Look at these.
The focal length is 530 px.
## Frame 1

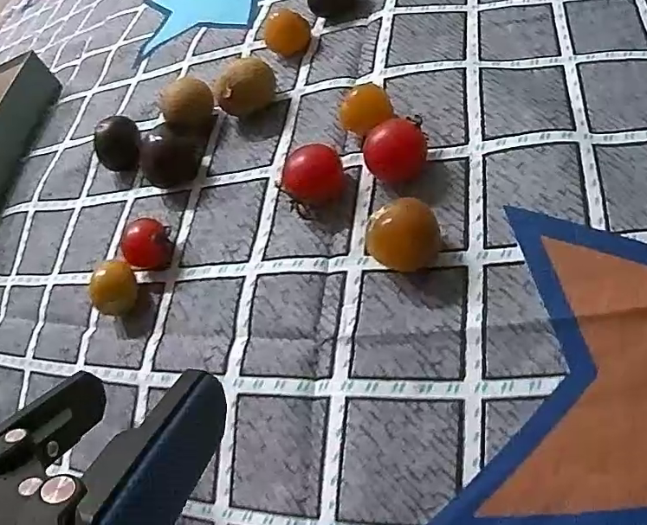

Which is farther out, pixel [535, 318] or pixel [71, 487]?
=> Pixel [535, 318]
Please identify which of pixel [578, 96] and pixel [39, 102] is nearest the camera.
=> Pixel [578, 96]
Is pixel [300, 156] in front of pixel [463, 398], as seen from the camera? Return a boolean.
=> False
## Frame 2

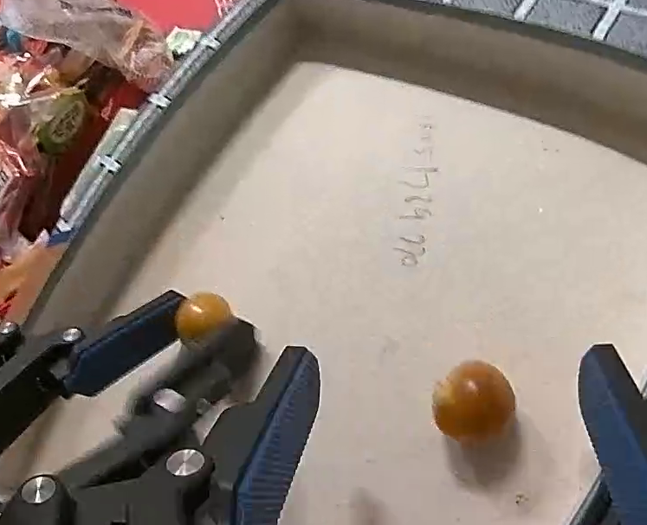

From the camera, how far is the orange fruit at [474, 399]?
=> 13.0 cm
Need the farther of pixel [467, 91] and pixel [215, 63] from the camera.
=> Pixel [215, 63]
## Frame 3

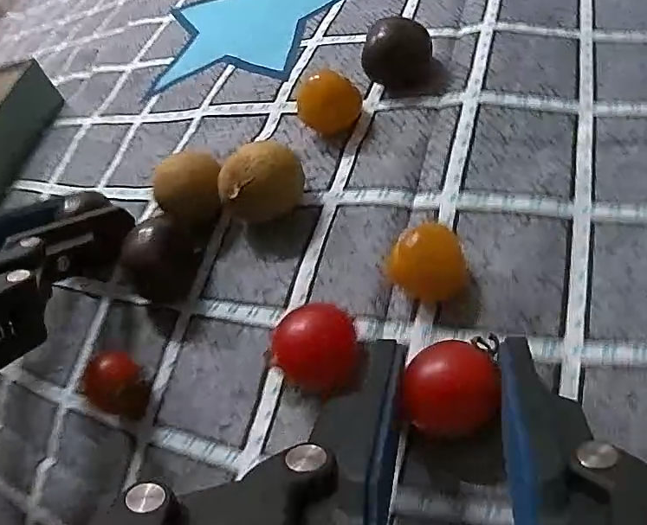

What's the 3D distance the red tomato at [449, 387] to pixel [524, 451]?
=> 3.0 cm
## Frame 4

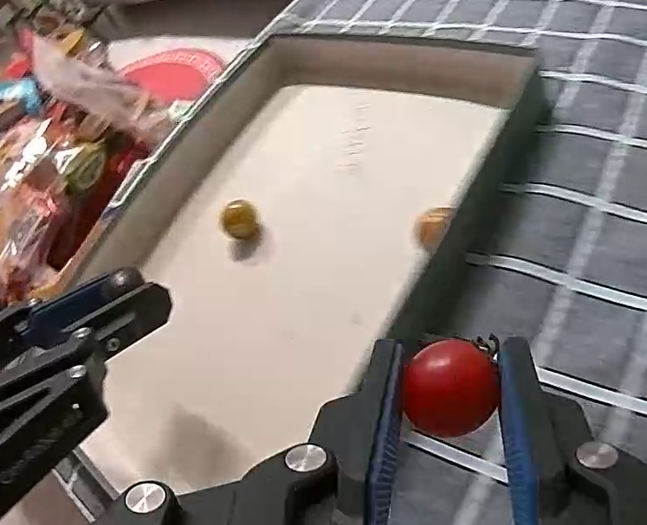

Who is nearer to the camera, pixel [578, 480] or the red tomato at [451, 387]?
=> Pixel [578, 480]
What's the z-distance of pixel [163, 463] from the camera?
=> 24.7 cm
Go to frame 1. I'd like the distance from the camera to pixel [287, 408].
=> 16.1 cm
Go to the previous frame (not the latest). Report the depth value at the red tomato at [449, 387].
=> 10.5 cm
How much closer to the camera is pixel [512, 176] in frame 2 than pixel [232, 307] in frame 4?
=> 10.8 cm
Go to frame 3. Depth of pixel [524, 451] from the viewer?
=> 7.6 cm
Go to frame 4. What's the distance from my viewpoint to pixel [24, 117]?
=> 82.3 cm
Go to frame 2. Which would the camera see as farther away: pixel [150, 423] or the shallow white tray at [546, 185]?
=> The shallow white tray at [546, 185]
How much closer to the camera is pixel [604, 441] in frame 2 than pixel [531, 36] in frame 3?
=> 9.1 cm
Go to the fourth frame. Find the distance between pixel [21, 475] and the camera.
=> 12.6 cm
